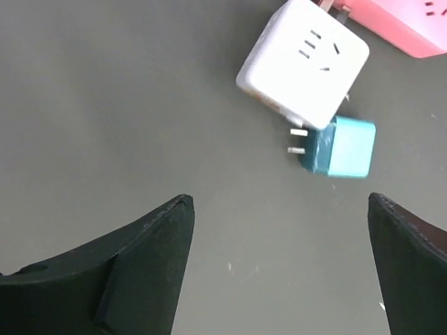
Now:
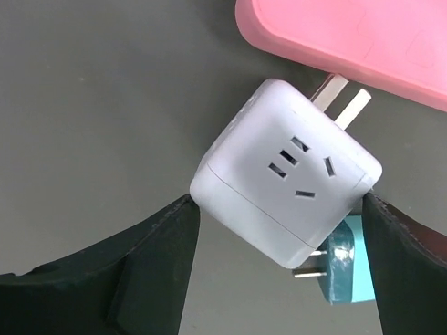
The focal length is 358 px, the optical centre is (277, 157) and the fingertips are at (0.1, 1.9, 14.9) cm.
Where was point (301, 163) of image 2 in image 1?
[318, 48]
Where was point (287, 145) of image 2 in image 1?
[309, 36]
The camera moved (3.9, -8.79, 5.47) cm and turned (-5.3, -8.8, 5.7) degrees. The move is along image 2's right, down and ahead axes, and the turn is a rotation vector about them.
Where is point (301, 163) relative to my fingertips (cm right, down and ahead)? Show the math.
Same point in image 1: (318, 48)
Lens distortion: small
Corrected for the turn = (318, 48) rotated by (5.3, 8.8, -5.7) degrees = (364, 0)
Shift in y = 0 − 163 = -163 px
Pixels from centre = 0 − 157 = -157 px
Depth = (focal length × move down − pixels from centre × move ahead) / shift = (358 × (-8.79) − (-157) × 5.47) / (-163) = (-3146.82 − (-858.79)) / (-163) = -2288.03 / (-163) = 14.0 cm
Right of the camera = (x − centre x) × depth / focal length = (301 − 277) × 14.0 / 358 = 0.9 cm
Down from the camera = (y − centre y) × depth / focal length = (163 − 157) × 14.0 / 358 = 0.2 cm
Offset = (right, down, depth) − fingertips = (0.9, 0.2, 14.0) − (0.1, 1.9, 14.9) = (0.8, -1.7, -0.9) cm
Would the fingertips close on that exact spot? maybe
